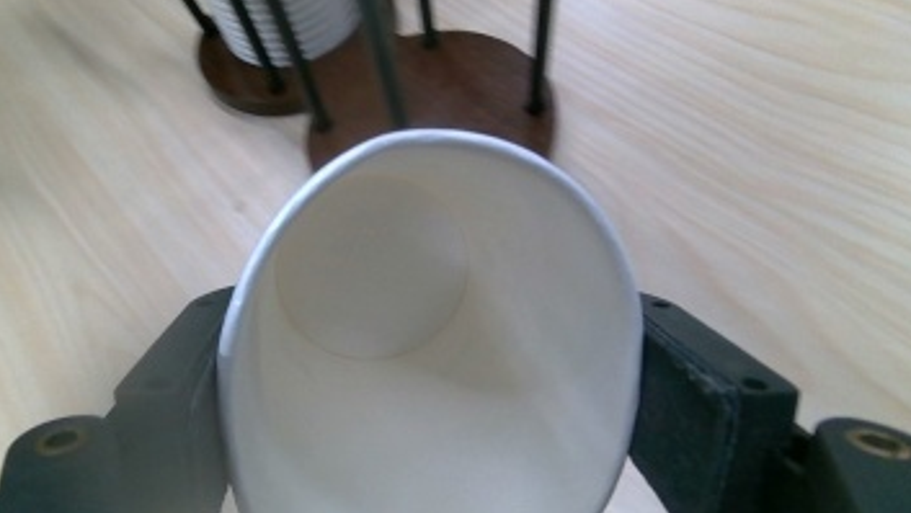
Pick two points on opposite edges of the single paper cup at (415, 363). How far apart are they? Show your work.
Physical size ≈ 6.1 cm
Edge pixels: (220, 363), (638, 363)
Apparent size = 638 − 220 = 418 px
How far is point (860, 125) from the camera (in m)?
0.21
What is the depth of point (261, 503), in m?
0.08
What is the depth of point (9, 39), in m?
0.36
